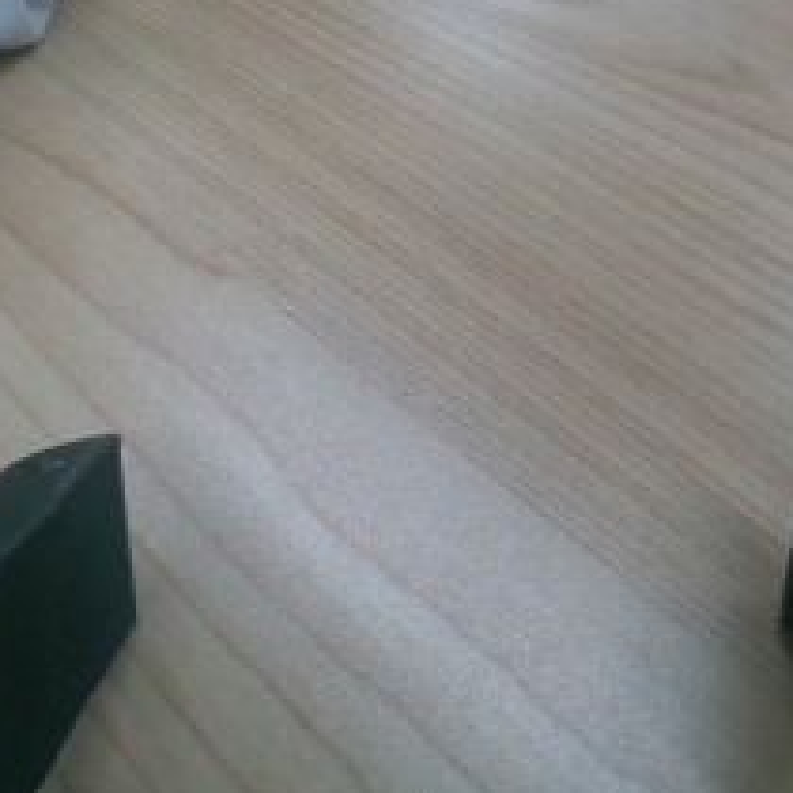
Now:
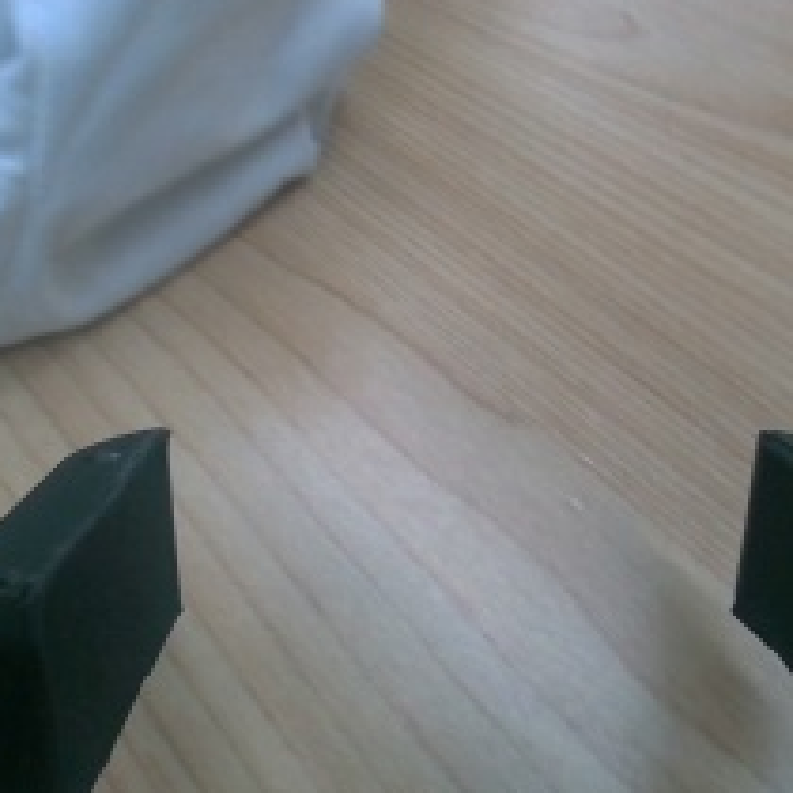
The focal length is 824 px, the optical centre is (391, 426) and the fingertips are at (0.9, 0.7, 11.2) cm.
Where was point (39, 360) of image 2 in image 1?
out of view
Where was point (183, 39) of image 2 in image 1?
out of view
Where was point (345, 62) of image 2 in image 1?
out of view
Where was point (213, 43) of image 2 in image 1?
out of view
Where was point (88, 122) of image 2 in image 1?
out of view
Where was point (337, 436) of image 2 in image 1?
[32, 295]
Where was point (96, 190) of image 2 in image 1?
out of view
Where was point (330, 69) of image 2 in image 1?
out of view
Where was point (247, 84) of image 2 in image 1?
out of view
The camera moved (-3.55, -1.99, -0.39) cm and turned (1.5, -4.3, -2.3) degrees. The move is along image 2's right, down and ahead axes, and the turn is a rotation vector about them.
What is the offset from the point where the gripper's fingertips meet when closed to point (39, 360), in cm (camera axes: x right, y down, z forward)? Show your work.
Same point in image 1: out of view, so can't triangulate
Depth by eye ~ 14.2 cm
Right of the camera = (x - centre x) * depth / focal length = (39 - 391) * 14.2 / 824 = -6.1 cm
Down from the camera = (y - centre y) * depth / focal length = (360 - 426) * 14.2 / 824 = -1.1 cm
From the fingertips = (right, down, depth) - fingertips = (-6.1, -1.1, 14.2) - (0.9, 0.7, 11.2) = (-7.0, -1.8, 3.0) cm
If I closed now, would that point be between the fingertips? no
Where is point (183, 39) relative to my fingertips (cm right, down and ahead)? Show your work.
Same point in image 1: out of view, so can't triangulate
Depth by eye ~ 12.7 cm
Right of the camera = (x - centre x) * depth / focal length = (183 - 391) * 12.7 / 824 = -3.2 cm
Down from the camera = (y - centre y) * depth / focal length = (39 - 426) * 12.7 / 824 = -6.0 cm
From the fingertips = (right, down, depth) - fingertips = (-3.2, -6.0, 12.7) - (0.9, 0.7, 11.2) = (-4.1, -6.7, 1.5) cm
If I closed now, would that point be between the fingertips? no
